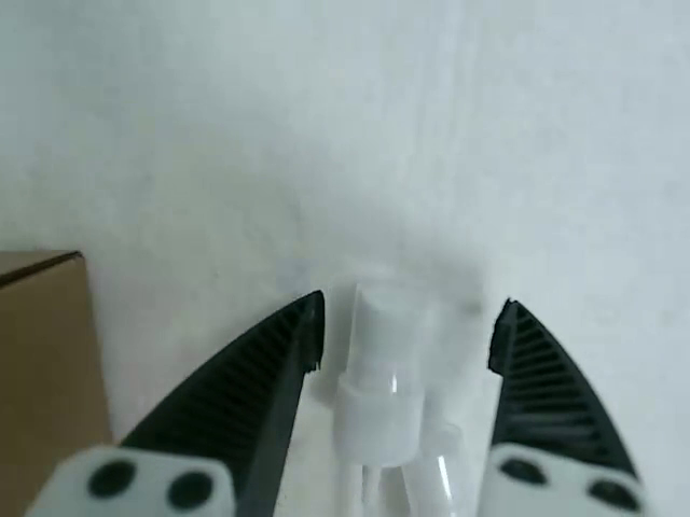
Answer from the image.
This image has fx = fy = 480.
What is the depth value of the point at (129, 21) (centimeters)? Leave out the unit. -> 12.6
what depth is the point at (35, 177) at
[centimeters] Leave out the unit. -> 13.2
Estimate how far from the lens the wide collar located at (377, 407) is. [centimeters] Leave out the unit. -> 12.5
